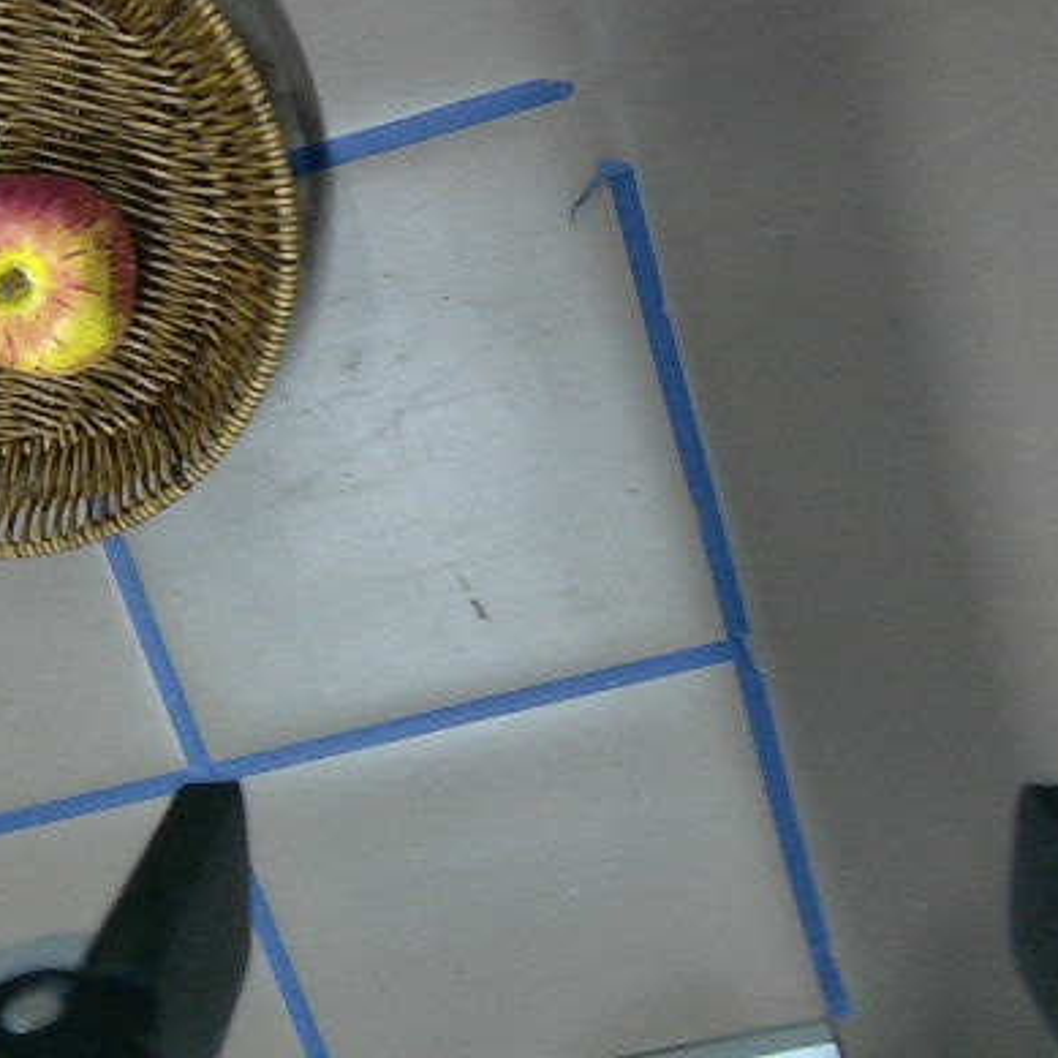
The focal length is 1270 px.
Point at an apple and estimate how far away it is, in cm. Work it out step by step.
Pixel: (31, 257)
Edges: (28, 175), (28, 371)
Span in the image = 371 - 175 = 196 px
Actual span ≈ 6.7 cm
Depth = focal length × actual span / span in the image = 1270 × 6.7 / 196 = 43.4 cm
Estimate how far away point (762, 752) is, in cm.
55.3
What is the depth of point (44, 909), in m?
0.585
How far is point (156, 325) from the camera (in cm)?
49.4
